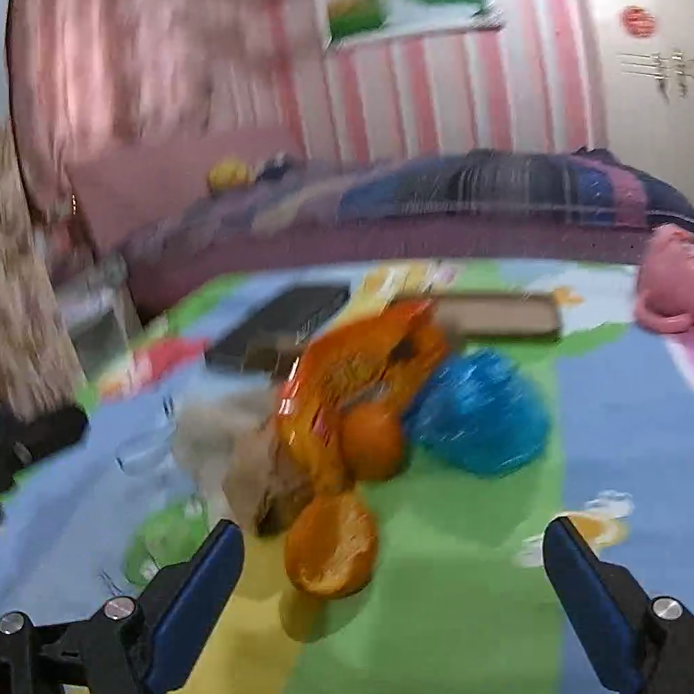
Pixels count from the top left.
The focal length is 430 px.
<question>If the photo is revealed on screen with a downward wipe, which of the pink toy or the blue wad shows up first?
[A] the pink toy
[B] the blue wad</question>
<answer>[A]</answer>
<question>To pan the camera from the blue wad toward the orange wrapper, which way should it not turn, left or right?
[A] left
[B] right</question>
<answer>[B]</answer>
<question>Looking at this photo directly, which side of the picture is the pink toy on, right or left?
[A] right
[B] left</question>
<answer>[A]</answer>
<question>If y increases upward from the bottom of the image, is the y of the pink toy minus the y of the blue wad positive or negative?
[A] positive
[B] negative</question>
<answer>[A]</answer>
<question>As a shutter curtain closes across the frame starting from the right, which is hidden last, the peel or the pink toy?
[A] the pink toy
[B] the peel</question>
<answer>[B]</answer>
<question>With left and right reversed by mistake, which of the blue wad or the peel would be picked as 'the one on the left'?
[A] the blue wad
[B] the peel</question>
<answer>[A]</answer>
